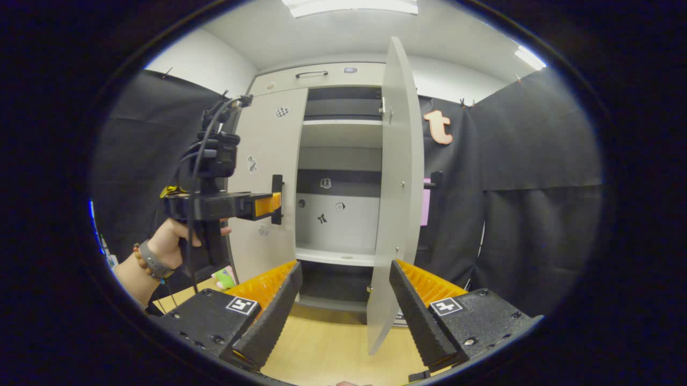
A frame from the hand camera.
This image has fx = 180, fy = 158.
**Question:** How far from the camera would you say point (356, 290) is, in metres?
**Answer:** About 0.626 metres.

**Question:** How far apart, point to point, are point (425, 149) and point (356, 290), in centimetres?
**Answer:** About 92.9 centimetres.

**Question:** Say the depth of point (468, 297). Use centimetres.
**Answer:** About 6.0 centimetres.

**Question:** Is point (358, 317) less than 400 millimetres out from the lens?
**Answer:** No.

